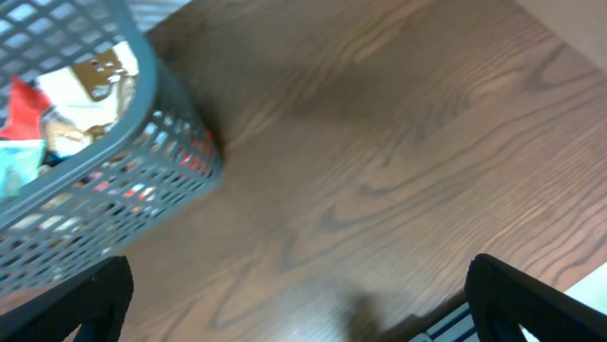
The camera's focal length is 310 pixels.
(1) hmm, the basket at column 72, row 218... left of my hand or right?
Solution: That's left.
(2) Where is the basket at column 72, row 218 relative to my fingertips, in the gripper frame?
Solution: It's 10.3in left, 4.9in down and 8.6in forward.
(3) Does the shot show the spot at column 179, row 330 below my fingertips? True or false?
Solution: True.
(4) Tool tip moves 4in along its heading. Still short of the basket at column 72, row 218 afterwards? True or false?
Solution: True
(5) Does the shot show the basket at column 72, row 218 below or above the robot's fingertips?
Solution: In the shot, the basket at column 72, row 218 is above the robot's fingertips.
